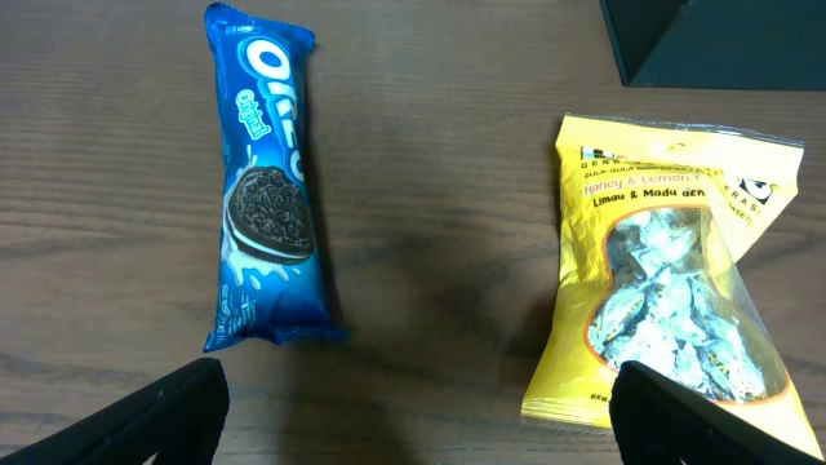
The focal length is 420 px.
To back off from the Oreo packet at 265,181, should the gripper head left or right in the camera's view?
Right
Would shoving the Oreo packet at 265,181 leftward bring it closer to the middle of the picture?
No
In an unaltered print of this photo, which half, left or right, should you tell a friend to check for the part of the yellow sweet bag at 665,258?
Right
